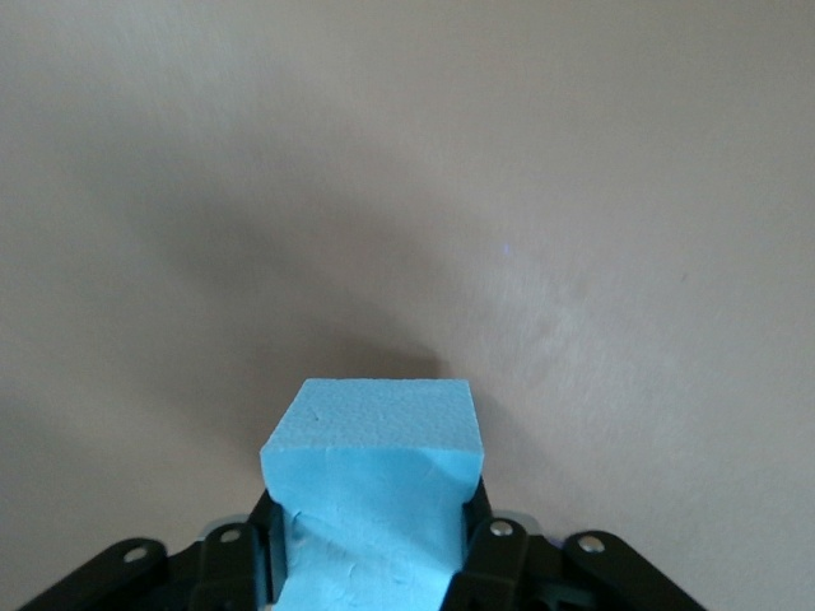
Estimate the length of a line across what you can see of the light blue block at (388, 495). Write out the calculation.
Real size ≈ 5.3 cm
Edges: (271, 495), (473, 495)
Size in the image = 473 - 271 = 202 px
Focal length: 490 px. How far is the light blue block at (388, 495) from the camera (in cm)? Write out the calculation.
Depth = focal length * real size / size in the image = 490 * 5.3 / 202 = 12.9 cm
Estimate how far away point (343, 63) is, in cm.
19.3
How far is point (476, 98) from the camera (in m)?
0.193
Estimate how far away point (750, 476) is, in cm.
20.4
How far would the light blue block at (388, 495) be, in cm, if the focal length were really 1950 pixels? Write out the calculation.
Depth = focal length * real size / size in the image = 1950 * 5.3 / 202 = 51.2 cm
